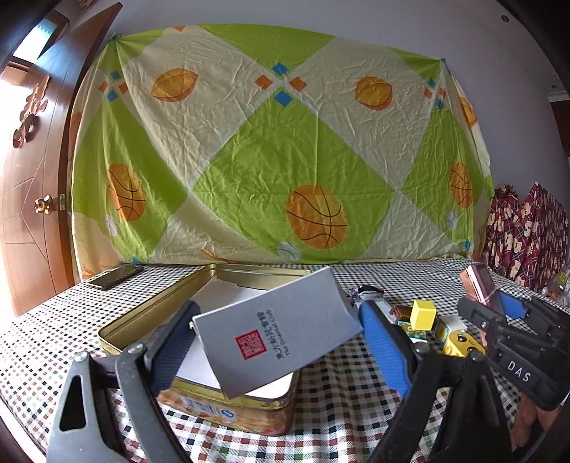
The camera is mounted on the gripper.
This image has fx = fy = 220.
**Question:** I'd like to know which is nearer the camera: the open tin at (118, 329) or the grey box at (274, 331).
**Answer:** the grey box

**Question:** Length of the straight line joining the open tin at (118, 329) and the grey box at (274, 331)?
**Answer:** 206 mm

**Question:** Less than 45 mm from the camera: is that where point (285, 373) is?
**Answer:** no

